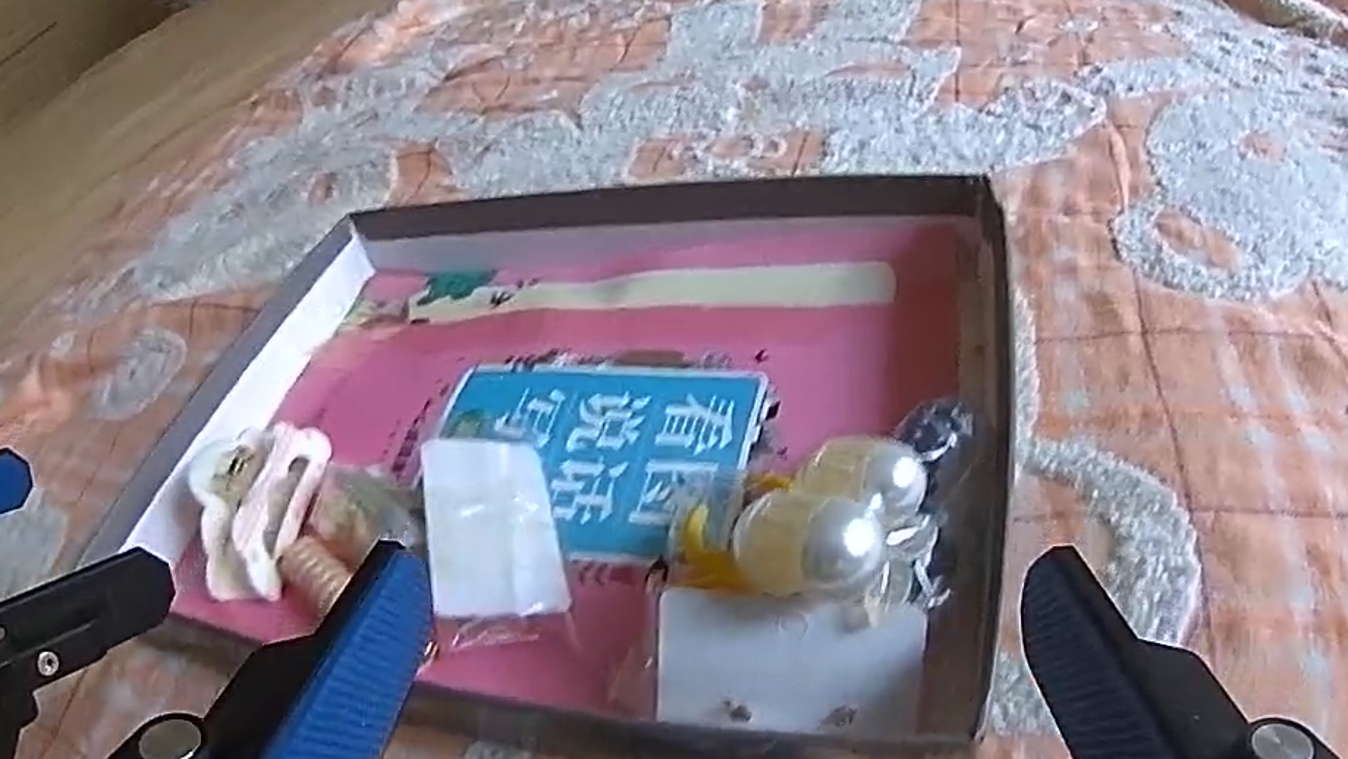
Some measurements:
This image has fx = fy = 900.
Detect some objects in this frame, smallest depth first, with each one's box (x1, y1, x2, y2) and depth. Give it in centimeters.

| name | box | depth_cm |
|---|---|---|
| white paper tag | [657, 587, 926, 738] | 20.6 |
| white paper tag | [422, 439, 569, 618] | 25.4 |
| white hair claw clip | [230, 423, 333, 602] | 28.1 |
| white hair claw clip | [186, 430, 268, 600] | 28.3 |
| blue card | [440, 364, 767, 564] | 30.4 |

